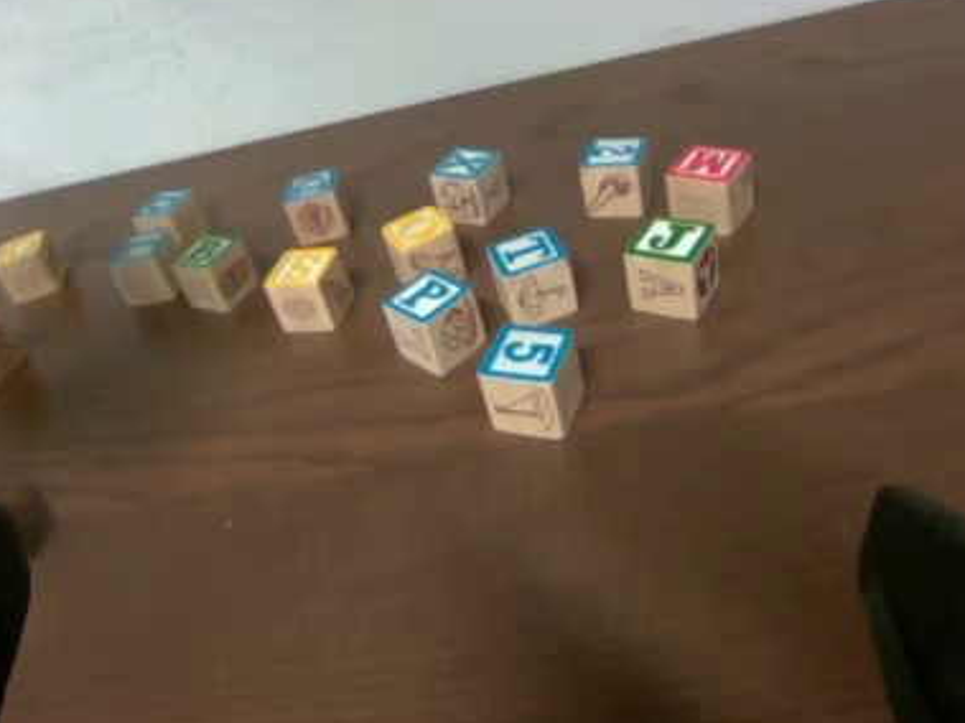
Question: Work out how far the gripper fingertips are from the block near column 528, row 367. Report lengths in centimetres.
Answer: Looks like 21 cm.

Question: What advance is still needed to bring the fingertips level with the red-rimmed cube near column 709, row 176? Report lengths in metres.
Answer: 0.29 m.

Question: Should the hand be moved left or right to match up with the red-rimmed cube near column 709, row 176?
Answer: Right, no doubt.

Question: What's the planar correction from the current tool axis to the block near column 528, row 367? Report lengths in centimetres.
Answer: In the gripper's frame, pointing the fingers straight at the block near column 528, row 367 calls for a shift of 4 cm to the right and 9 cm down.

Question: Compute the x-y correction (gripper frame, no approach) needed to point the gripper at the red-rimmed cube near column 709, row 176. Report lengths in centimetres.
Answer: It's 13 cm to the right and 5 cm down in the gripper's frame.

